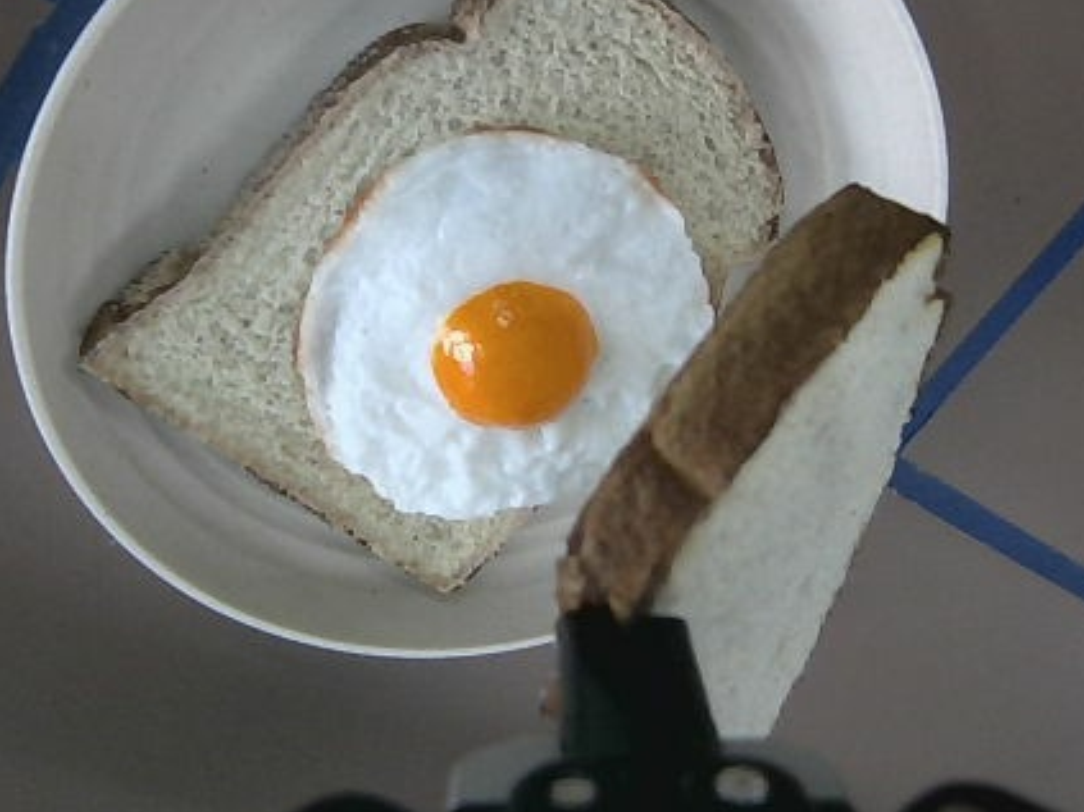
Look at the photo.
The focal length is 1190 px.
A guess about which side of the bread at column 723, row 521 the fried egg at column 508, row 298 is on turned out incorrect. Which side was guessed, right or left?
right
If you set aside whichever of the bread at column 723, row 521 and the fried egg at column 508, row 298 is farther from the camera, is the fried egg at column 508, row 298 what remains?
no
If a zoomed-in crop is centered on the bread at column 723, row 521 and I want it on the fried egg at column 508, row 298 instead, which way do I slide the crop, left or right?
left
